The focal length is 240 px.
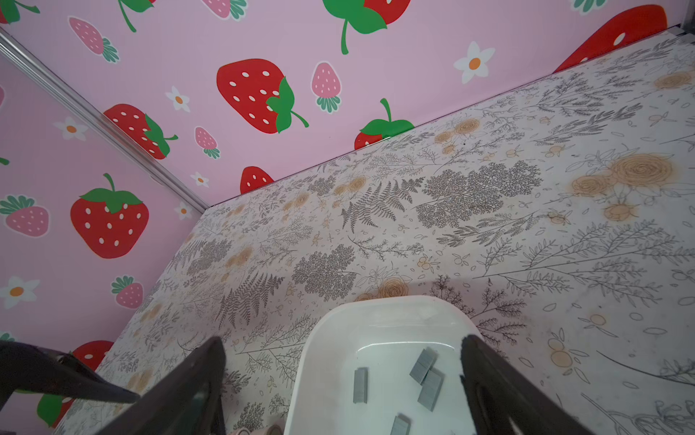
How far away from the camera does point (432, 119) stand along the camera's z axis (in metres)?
0.523

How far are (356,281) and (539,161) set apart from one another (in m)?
0.278

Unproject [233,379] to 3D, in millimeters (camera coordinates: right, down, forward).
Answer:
(-156, 223, 345)

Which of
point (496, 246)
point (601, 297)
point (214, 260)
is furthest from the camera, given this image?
point (214, 260)

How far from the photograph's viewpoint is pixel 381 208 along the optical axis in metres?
0.408

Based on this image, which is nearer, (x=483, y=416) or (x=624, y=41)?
(x=483, y=416)

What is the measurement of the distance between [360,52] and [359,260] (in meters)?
0.367

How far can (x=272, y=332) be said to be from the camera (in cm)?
36.2

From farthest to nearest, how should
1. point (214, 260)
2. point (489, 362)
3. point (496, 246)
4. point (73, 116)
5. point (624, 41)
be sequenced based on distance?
point (73, 116)
point (214, 260)
point (624, 41)
point (496, 246)
point (489, 362)

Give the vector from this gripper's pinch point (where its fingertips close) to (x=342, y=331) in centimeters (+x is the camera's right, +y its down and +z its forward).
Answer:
(0.0, 6.8, 16.2)

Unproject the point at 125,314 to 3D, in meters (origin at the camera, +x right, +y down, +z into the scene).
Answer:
(-0.608, 0.269, 0.678)

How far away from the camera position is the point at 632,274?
20.1 cm

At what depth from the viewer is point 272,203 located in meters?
0.634

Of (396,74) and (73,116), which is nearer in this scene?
(396,74)

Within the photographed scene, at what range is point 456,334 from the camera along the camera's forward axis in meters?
0.208

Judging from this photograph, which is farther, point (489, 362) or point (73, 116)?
point (73, 116)

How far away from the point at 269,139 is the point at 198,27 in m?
0.250

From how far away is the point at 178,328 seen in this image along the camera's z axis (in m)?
0.496

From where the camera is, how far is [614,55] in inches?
13.96

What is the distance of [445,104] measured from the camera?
496mm

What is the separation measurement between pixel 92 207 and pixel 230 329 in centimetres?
58.8

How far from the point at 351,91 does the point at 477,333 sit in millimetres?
478

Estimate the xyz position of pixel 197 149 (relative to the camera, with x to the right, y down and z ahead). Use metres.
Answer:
(-0.436, -0.172, 0.731)

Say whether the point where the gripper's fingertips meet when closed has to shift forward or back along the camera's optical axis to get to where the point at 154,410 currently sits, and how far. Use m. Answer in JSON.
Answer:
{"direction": "back", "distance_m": 0.032}

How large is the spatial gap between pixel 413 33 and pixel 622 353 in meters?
0.469

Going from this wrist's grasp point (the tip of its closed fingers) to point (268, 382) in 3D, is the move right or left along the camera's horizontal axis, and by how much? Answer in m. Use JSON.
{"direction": "left", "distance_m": 0.095}

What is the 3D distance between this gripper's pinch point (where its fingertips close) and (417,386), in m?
0.181
